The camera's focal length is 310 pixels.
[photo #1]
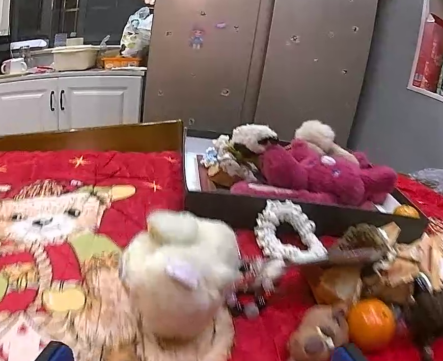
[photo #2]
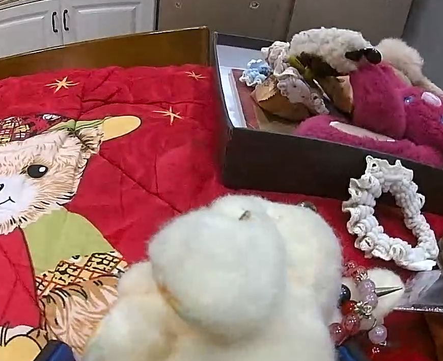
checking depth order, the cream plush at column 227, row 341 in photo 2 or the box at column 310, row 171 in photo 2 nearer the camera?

The cream plush sits closer.

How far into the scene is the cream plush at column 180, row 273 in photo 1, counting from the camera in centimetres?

It's 15.3 centimetres away.

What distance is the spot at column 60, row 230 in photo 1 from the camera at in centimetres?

I'd estimate 26.2 centimetres.

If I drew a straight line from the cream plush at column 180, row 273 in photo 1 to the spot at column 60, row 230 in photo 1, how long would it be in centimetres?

Approximately 16.9 centimetres.

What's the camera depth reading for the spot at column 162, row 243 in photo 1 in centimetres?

It's about 17.5 centimetres away.

